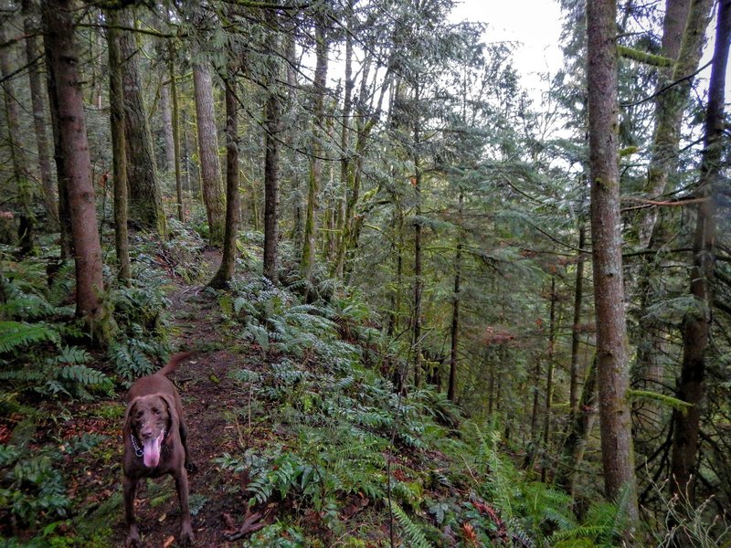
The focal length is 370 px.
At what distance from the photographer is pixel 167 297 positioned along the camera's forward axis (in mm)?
7273

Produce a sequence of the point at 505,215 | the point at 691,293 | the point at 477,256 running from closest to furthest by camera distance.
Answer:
1. the point at 691,293
2. the point at 505,215
3. the point at 477,256

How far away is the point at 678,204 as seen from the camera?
389 centimetres

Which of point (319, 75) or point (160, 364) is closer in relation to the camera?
point (160, 364)

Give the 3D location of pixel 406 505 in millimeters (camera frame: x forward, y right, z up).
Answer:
(3916, 432, -2459)

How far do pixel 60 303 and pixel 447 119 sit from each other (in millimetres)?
7874

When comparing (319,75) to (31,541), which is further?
(319,75)

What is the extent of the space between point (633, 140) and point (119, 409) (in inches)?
370

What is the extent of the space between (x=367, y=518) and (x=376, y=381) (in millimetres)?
3257

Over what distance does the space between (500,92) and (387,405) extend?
8.33m

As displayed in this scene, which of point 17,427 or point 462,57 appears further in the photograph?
point 462,57

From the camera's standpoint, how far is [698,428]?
15.0ft

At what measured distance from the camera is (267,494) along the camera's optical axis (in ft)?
10.1

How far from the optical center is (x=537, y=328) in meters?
11.5

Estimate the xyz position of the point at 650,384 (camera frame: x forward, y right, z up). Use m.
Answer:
(6.48, 5.00, -1.95)

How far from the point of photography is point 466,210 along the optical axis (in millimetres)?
10711

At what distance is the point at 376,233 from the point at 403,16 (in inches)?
289

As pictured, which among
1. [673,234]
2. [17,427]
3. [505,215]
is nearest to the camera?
[17,427]

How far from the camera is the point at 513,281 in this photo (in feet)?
36.3

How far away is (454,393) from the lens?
13.6 metres

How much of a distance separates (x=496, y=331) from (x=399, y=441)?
21.4 ft

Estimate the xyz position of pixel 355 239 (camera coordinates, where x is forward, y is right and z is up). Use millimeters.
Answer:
(11984, -312, 1113)

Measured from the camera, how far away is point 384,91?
10.9m
